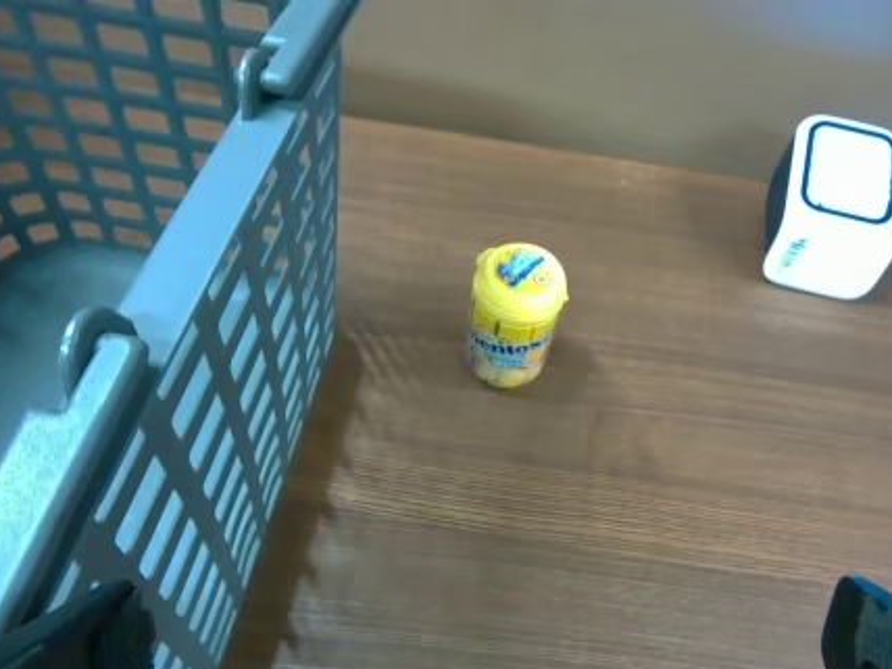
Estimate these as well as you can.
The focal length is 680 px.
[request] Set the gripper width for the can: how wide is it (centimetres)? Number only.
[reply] 5.1
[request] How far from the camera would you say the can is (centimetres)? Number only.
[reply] 39.9
